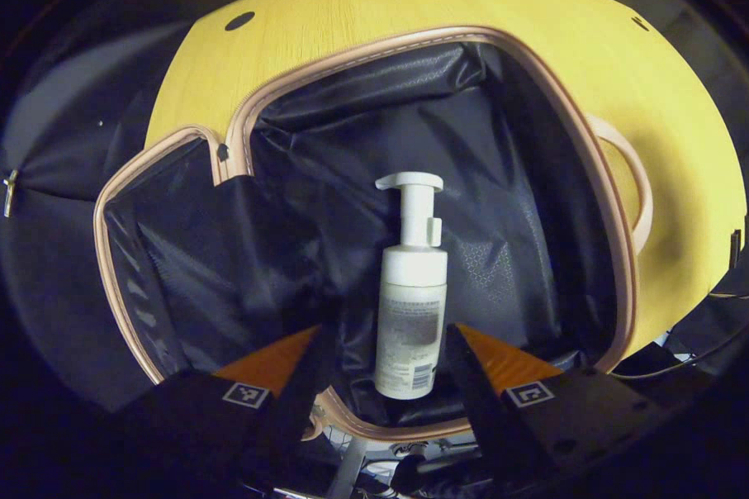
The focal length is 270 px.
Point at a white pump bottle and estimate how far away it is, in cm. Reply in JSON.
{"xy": [415, 261], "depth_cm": 16.0}
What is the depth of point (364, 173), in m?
0.203
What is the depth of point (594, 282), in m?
0.140
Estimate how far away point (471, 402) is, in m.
0.082
